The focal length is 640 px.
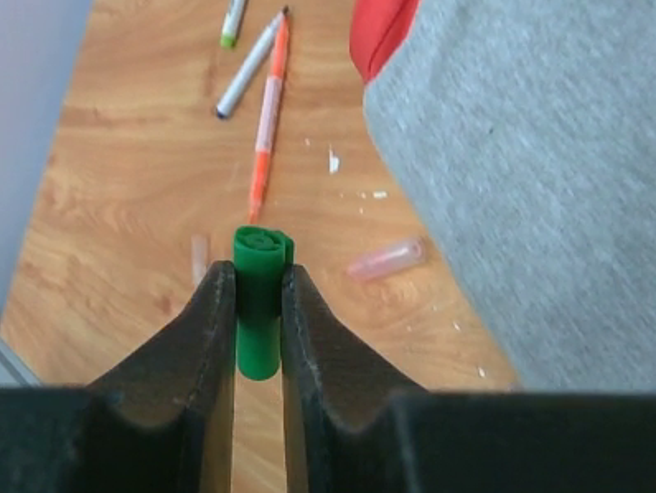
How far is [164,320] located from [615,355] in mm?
314

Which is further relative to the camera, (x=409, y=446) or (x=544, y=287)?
(x=544, y=287)

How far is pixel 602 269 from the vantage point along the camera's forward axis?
0.663 ft

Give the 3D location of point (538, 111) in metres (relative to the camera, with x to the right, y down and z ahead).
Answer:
(0.071, -0.046, 0.221)

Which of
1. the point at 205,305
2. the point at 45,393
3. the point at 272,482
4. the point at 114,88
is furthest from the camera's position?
the point at 114,88

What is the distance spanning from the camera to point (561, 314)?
0.689 feet

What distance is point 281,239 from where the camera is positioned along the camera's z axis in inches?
5.49

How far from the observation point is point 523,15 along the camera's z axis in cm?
23.4

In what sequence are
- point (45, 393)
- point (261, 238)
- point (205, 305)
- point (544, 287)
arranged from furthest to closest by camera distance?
point (544, 287), point (261, 238), point (205, 305), point (45, 393)

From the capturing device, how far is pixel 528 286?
21.8 cm

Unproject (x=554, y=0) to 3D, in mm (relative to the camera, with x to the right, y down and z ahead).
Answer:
(78, -85, 224)

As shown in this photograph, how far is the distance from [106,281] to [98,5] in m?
0.353

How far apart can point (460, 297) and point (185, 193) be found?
0.812ft

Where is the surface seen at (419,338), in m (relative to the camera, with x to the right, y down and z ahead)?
(0.039, 0.039, 0.286)

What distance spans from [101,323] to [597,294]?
40.9cm

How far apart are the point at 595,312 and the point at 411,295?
3.98 inches

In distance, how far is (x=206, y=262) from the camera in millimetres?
416

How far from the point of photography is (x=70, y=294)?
0.571m

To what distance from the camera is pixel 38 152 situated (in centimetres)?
74.5

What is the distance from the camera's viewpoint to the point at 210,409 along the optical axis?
0.260 feet

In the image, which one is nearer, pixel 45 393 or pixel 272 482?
pixel 45 393

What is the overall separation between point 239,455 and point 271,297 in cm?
24.0
